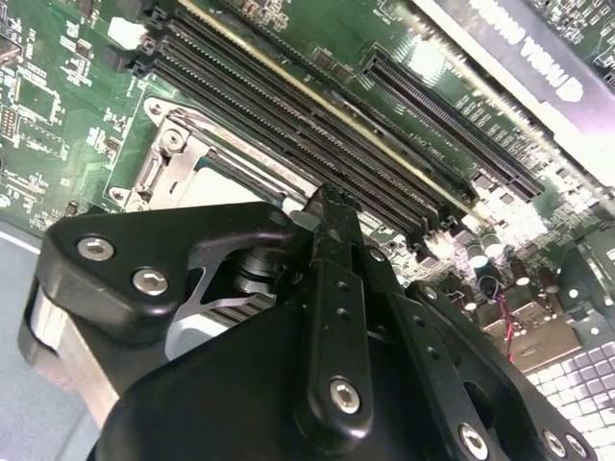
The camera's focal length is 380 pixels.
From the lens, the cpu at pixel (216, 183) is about 6.7 in away.
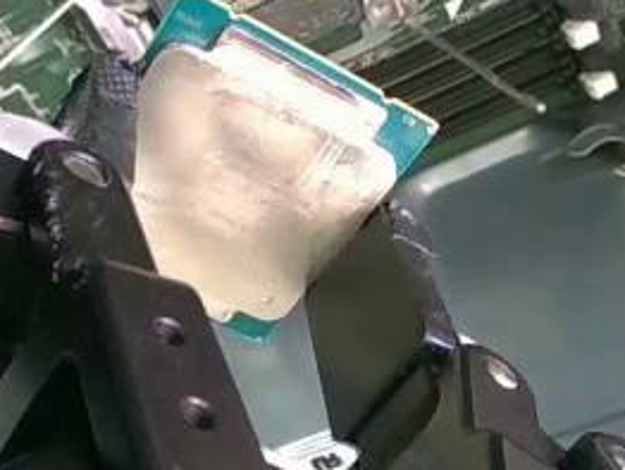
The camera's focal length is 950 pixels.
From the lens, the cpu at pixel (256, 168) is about 5.7 in away.
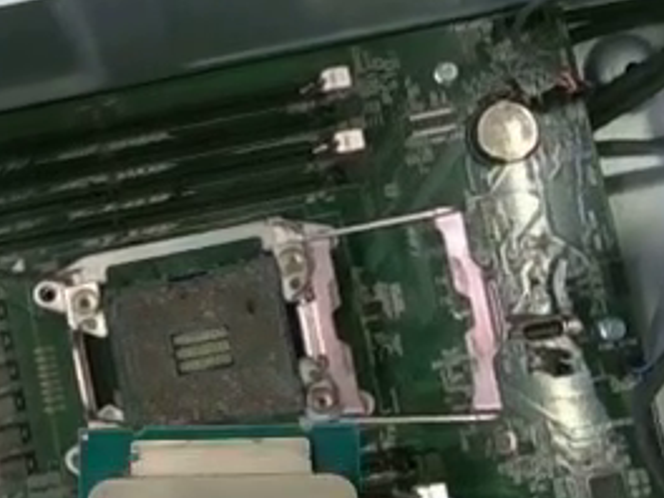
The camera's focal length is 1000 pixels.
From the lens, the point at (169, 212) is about 13.0 in away.
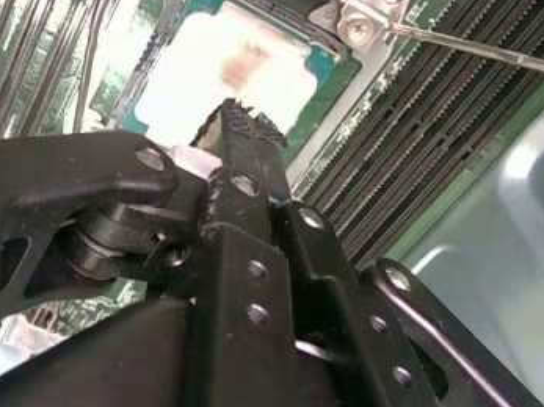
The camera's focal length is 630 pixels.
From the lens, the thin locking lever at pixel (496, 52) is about 7.3 in away.
